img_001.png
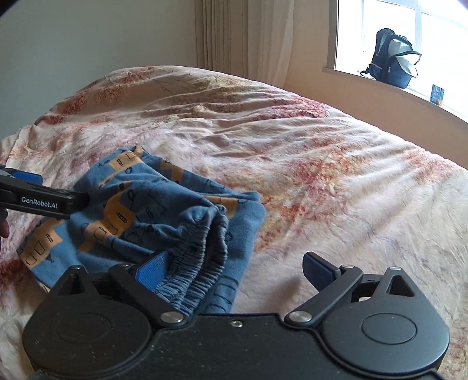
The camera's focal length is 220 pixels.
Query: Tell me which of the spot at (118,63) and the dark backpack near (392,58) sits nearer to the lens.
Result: The dark backpack near (392,58).
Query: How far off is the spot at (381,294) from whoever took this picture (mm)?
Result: 63 millimetres.
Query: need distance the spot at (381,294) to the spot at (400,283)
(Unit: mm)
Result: 20 millimetres.
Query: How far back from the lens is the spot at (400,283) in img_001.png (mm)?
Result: 71 millimetres.
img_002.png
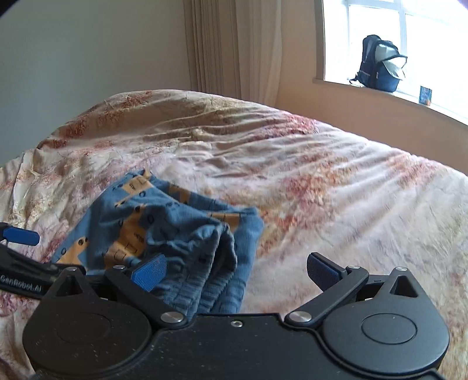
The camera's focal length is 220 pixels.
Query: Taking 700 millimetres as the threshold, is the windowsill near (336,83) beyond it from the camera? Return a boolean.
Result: True
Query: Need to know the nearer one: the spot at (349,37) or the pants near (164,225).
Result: The pants near (164,225).
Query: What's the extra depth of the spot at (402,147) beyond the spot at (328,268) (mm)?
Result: 1022 millimetres.
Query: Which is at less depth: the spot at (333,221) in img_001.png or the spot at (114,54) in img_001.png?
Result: The spot at (333,221) in img_001.png.
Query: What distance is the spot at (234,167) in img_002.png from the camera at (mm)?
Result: 343 millimetres.
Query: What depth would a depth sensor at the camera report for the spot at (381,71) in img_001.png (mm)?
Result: 1066 millimetres.
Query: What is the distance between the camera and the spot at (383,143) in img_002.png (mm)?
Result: 1217 millimetres.
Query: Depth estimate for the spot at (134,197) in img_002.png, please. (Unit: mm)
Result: 238 millimetres.
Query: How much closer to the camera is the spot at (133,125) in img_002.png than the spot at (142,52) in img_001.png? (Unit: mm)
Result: 898 millimetres.
